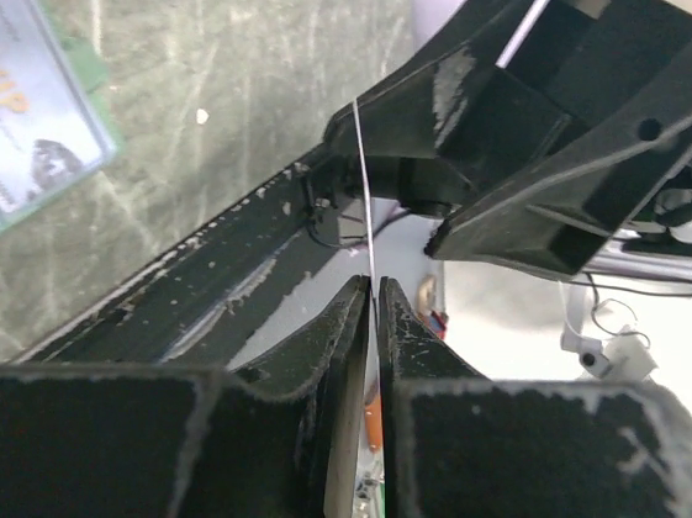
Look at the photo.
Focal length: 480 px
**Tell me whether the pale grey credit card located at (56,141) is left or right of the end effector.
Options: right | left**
left

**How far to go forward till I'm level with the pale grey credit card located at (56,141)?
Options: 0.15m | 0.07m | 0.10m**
0.10m

